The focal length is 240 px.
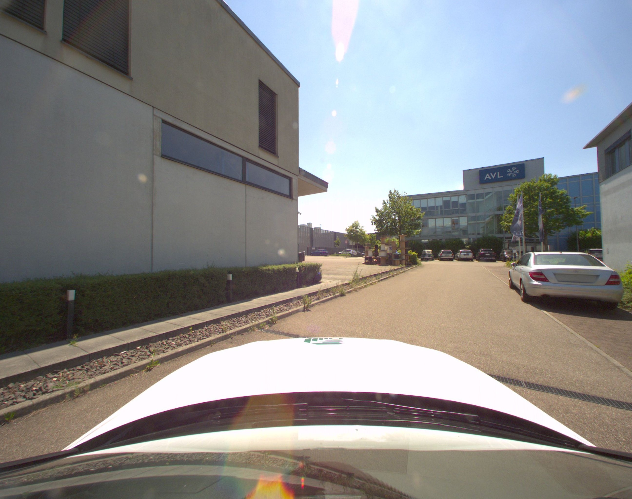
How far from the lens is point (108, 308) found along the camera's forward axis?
404cm

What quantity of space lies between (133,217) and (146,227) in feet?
1.06

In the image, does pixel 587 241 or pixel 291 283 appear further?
pixel 587 241

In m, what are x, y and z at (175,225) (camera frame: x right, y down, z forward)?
(-3.77, -0.59, 6.17)

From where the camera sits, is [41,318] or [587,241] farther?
[587,241]

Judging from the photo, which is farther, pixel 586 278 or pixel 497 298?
pixel 497 298

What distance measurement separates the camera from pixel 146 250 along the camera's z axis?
5580mm

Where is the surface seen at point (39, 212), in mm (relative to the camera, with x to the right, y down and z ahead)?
(-4953, -625, 4165)

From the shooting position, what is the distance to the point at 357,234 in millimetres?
45249

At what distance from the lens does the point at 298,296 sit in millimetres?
6937

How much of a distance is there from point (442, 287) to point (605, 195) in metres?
16.9

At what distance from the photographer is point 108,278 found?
439 centimetres

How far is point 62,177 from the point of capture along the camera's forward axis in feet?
14.6

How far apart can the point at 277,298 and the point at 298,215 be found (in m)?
5.08

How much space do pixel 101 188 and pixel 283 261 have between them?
238 inches

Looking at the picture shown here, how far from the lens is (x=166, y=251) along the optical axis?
5.98 metres

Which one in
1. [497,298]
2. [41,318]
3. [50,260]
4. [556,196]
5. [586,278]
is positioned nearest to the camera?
[41,318]

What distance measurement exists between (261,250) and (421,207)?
3969 centimetres

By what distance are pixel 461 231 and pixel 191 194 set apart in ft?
140

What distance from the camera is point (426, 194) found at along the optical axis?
1647 inches

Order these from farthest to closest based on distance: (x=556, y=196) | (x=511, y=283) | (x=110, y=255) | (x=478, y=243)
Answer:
(x=478, y=243)
(x=556, y=196)
(x=511, y=283)
(x=110, y=255)

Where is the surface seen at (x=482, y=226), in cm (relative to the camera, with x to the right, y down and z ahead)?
(2725, -350, 3985)

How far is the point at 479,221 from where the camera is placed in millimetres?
38565
